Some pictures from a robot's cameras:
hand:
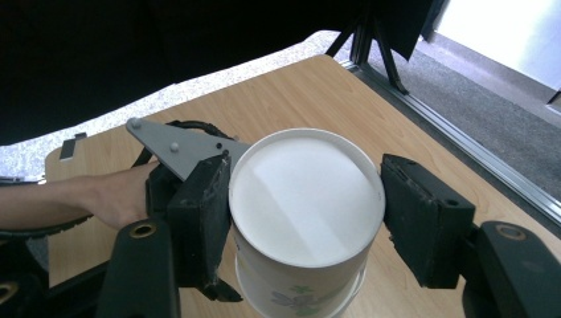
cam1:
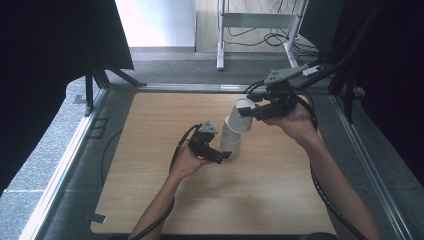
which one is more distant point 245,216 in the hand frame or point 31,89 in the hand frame Point 31,89 in the hand frame.
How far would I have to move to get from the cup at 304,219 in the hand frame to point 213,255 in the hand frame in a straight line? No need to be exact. Approx. 28 mm.
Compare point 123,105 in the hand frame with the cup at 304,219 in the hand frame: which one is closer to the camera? The cup at 304,219 in the hand frame.
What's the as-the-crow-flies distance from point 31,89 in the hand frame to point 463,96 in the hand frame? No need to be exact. Approx. 1912 mm.
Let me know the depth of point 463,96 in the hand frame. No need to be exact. Approx. 1460 mm.
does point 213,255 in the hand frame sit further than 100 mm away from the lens No.
